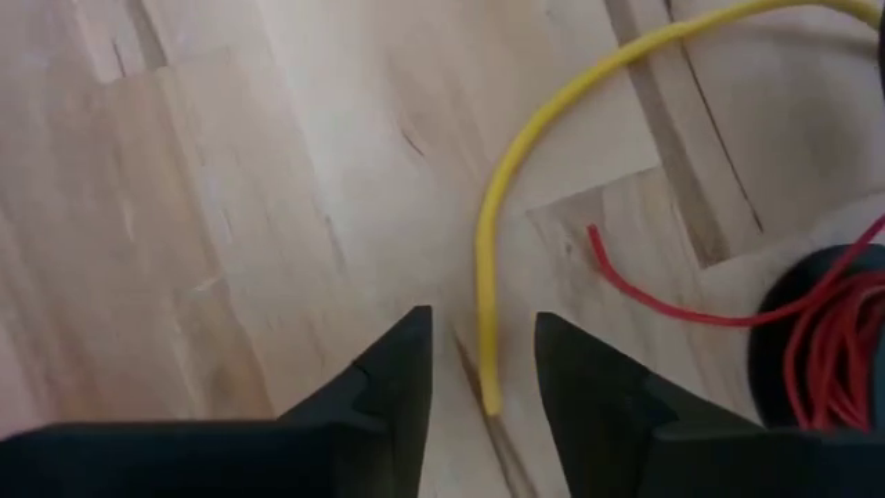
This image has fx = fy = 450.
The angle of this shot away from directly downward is 5 degrees.
